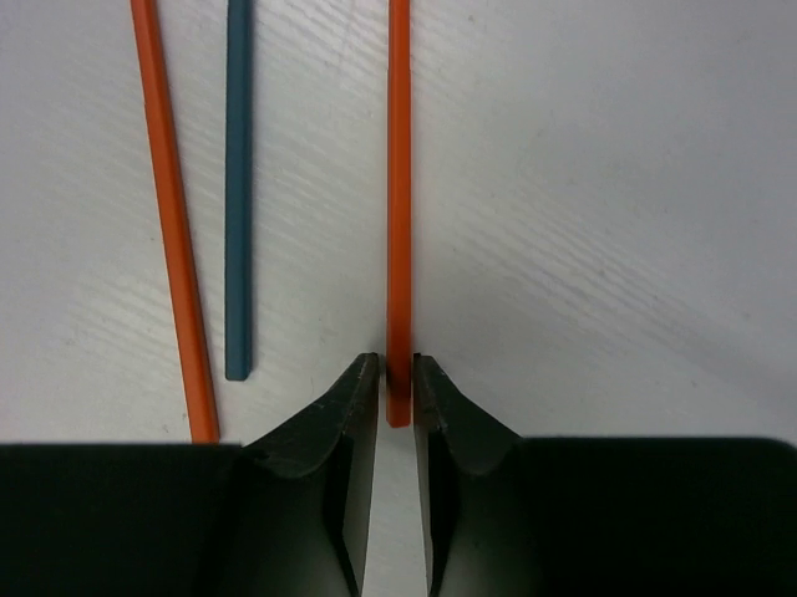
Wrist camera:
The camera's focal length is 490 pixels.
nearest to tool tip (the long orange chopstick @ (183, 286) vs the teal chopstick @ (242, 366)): The teal chopstick.
